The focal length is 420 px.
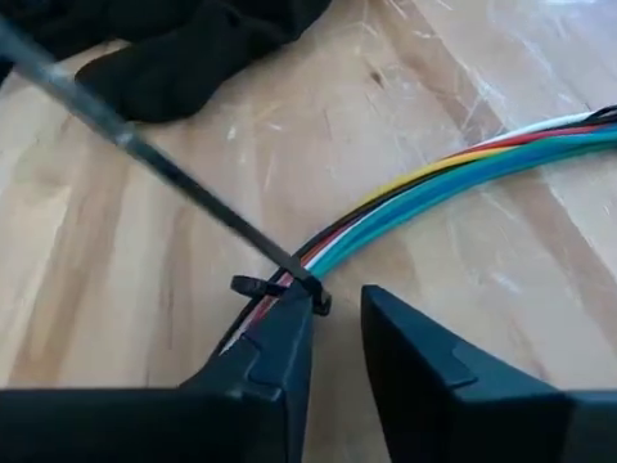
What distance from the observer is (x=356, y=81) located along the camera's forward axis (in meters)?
0.173

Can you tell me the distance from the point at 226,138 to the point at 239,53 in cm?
5.1

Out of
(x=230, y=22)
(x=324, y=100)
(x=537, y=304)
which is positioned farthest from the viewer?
(x=230, y=22)

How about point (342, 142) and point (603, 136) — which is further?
point (342, 142)

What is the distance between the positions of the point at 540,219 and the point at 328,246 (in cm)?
5.8

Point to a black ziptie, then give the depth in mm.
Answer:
(291, 264), 122 mm

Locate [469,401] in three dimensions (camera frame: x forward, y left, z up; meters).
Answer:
(0.055, -0.021, -0.022)

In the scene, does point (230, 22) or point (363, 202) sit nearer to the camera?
point (363, 202)

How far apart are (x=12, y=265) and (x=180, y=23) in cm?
17.3

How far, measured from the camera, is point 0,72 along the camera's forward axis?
30.4 centimetres

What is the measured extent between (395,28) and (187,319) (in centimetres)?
15.4

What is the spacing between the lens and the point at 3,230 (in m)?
0.182

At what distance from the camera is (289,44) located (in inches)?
8.16

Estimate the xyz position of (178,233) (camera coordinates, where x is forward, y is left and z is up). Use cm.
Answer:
(14.9, 4.7, -0.1)

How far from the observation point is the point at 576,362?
91 mm

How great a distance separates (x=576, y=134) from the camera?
12.1 centimetres

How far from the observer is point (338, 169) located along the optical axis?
14.6cm

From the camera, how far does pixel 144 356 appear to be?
12.2 cm
